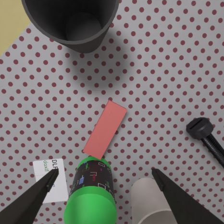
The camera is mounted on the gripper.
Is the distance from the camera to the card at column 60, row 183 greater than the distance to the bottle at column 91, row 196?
Yes

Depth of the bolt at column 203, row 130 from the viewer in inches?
About 9.5 inches

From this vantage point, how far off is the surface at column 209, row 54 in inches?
About 10.3 inches

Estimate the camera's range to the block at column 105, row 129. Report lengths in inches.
About 10.0 inches

